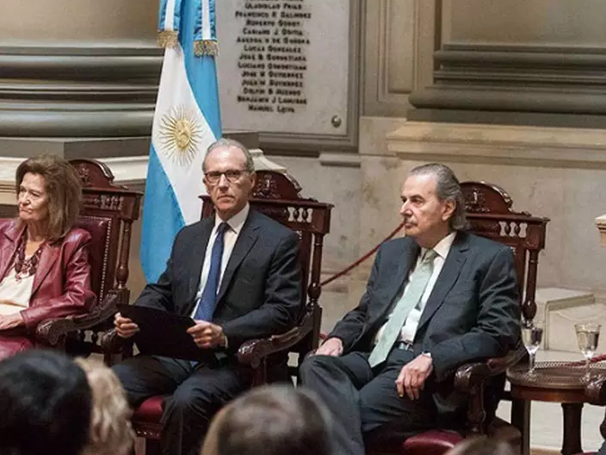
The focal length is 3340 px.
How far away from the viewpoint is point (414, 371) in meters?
10.2

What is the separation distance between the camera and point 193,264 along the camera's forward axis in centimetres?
1170

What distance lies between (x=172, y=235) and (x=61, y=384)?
26.1 feet

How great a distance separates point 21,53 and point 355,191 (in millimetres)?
6226

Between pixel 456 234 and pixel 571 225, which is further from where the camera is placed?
pixel 571 225

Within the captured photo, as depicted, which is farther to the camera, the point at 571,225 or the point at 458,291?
the point at 571,225

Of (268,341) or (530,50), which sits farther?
(530,50)

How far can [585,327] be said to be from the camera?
1019cm

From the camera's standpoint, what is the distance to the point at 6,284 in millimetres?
12042

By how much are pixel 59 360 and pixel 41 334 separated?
5.66 meters

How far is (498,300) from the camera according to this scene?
1066 cm

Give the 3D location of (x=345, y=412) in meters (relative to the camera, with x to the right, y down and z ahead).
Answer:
(0.13, 0.57, 10.30)

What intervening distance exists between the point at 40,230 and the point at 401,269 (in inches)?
61.2

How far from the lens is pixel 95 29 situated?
561 inches

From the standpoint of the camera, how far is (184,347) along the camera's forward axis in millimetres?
11025

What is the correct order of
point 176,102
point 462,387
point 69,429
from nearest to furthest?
point 69,429 → point 462,387 → point 176,102

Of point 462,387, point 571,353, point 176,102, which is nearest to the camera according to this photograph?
point 462,387

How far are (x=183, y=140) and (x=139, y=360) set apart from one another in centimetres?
261

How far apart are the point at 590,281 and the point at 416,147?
1542mm

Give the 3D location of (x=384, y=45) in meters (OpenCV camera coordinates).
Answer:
(0.49, -1.10, 20.18)

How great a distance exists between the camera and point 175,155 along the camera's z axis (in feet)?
44.8

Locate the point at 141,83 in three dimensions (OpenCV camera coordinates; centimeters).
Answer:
(-71, -63, 1471)

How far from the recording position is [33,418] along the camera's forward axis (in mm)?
5533
